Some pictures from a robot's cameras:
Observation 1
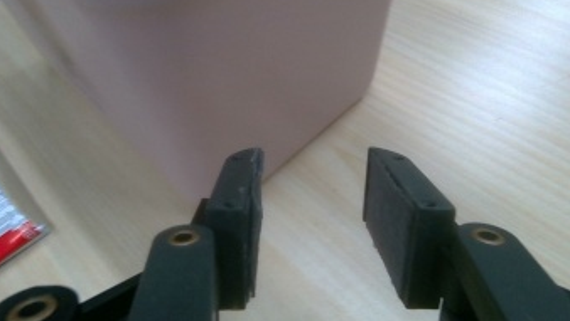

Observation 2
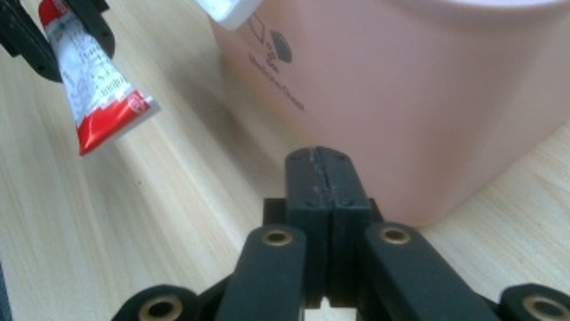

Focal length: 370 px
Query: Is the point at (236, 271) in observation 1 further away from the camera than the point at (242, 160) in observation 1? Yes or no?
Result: No
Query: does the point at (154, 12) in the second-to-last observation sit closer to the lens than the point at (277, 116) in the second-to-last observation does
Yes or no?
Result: Yes
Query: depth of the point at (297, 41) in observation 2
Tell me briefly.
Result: From the lens, the point at (297, 41) in observation 2 is about 155 mm away.
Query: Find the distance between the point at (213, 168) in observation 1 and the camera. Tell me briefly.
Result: The camera sees the point at (213, 168) in observation 1 at a depth of 164 mm.
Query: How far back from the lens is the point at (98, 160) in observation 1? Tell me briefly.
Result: Looking through the camera, the point at (98, 160) in observation 1 is about 218 mm away.
